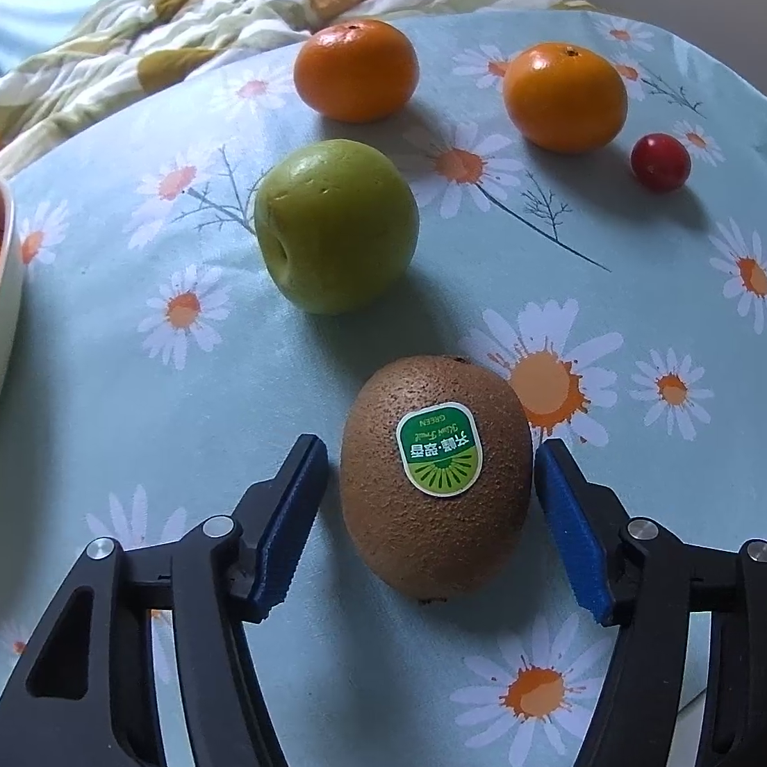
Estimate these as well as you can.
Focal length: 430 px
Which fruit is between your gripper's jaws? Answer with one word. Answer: Kiwi
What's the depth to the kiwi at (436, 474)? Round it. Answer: approx. 9 cm
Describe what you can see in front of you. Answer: Several pieces of fruit are spread out on a light blue surface with a flower print, and a brown one with a sticker sits between the two jaws of my gripper. Further away are a round green fruit, two orange citrus fruits and a small red round fruit. Part of a pale container shows at the left edge, and patterned fabric lies beyond the surface.
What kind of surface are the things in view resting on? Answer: A light blue, flower-printed tabletop
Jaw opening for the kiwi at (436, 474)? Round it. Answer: approx. 5 cm
